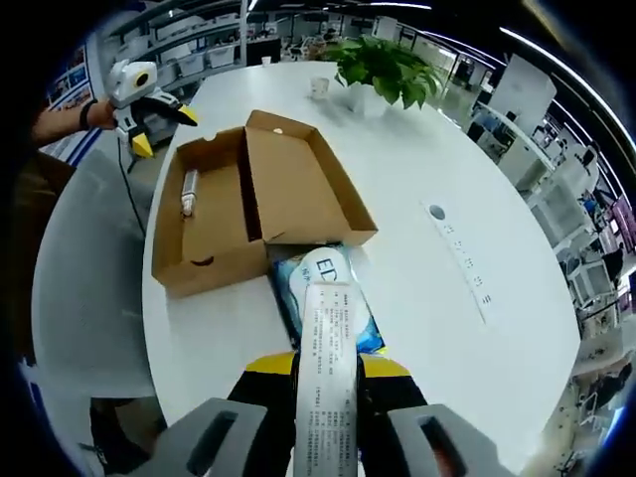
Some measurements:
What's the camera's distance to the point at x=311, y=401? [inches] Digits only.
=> 2.9
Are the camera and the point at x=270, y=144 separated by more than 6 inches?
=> yes
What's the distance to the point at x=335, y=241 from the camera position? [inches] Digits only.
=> 10.8
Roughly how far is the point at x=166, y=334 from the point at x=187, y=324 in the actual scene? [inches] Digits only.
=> 1.7
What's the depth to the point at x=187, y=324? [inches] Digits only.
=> 9.7
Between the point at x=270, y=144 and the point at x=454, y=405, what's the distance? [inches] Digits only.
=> 22.0
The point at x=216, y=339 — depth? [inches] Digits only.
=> 9.7
